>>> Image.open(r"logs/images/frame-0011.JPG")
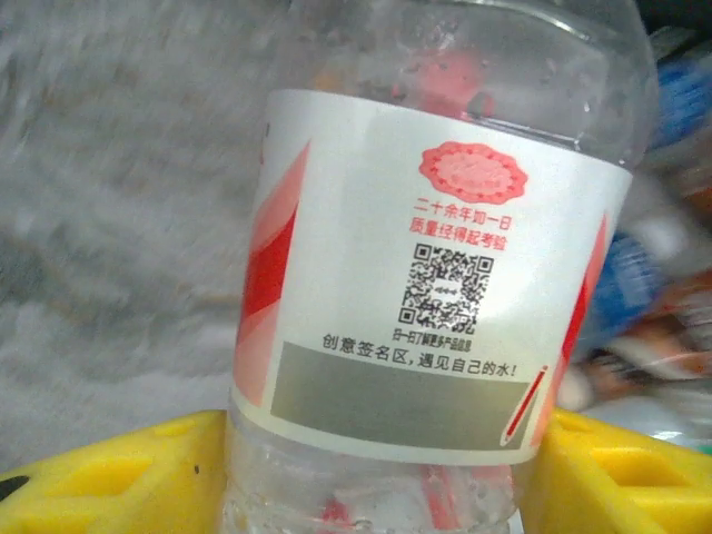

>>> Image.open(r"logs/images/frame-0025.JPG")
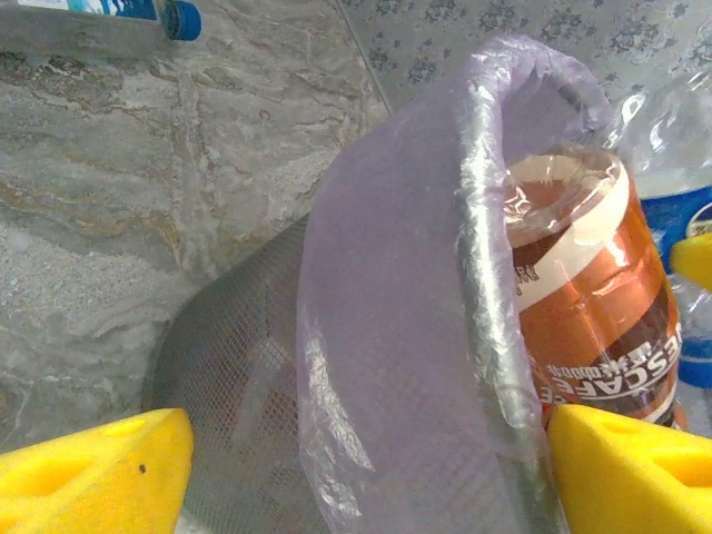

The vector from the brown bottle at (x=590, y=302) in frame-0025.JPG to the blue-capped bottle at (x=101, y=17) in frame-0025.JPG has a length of 353 mm.
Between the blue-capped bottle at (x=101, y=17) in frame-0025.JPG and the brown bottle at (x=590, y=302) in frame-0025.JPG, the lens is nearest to the brown bottle.
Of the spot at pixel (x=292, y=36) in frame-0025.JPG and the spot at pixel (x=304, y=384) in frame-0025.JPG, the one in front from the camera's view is the spot at pixel (x=304, y=384) in frame-0025.JPG.
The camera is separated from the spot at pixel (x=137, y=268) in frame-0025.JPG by 318 mm.
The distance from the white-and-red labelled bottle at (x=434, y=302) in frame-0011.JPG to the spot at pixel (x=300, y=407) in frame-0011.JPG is 26 mm.
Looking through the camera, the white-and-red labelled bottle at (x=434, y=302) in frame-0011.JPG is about 63 mm away.
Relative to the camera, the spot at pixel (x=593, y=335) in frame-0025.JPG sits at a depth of 137 mm.
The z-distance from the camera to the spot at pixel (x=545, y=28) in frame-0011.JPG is 66 mm.
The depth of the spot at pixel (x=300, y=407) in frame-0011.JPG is 68 mm.
